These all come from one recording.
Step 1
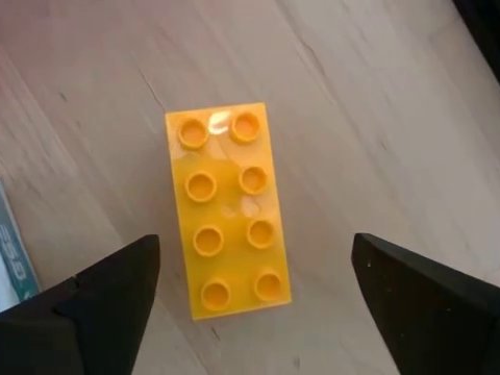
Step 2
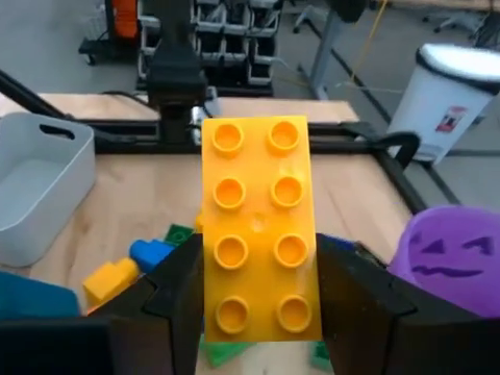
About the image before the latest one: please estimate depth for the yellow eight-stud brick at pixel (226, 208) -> about 10.3 cm
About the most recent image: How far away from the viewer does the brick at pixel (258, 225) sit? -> about 9.7 cm
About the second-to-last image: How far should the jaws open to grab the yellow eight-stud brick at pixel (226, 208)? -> about 3.1 cm
